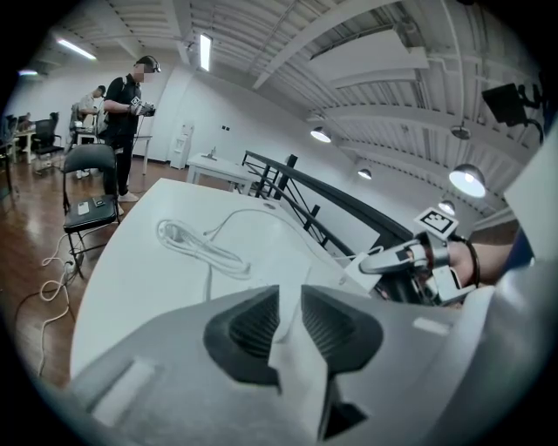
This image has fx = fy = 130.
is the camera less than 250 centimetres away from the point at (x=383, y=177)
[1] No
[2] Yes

1

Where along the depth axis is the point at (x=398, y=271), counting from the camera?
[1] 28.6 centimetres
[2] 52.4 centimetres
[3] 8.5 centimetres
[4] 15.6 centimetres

4

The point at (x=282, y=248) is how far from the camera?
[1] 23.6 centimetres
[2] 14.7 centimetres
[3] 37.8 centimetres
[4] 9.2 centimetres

3

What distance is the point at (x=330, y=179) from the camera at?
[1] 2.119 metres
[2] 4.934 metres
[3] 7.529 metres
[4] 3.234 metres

2

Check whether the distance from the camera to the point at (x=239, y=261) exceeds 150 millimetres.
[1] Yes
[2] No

1

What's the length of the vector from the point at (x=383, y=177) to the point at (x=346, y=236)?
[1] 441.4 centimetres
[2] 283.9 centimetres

2

